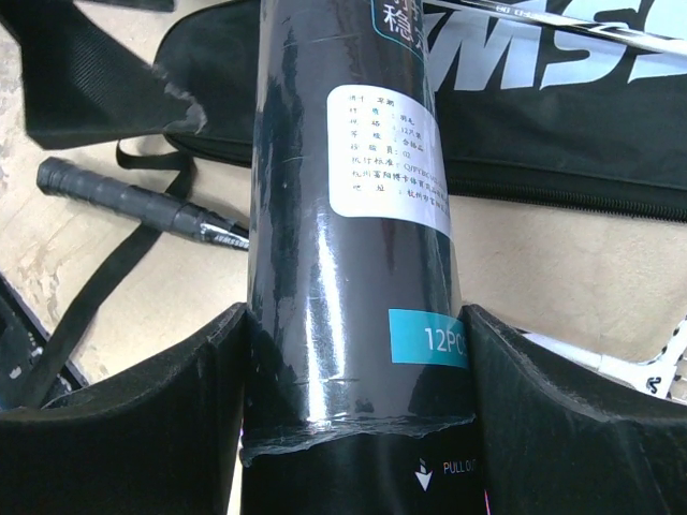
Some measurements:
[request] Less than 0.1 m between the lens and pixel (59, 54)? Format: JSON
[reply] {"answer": false}
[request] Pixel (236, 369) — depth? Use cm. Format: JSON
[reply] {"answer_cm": 11.9}
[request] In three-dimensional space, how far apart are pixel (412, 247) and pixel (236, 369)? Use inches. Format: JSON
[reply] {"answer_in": 2.2}
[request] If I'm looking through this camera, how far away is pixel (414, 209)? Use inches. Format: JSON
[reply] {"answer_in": 5.0}
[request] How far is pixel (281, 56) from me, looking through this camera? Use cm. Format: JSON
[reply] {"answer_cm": 14.9}
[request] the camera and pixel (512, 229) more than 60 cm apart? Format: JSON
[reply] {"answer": false}
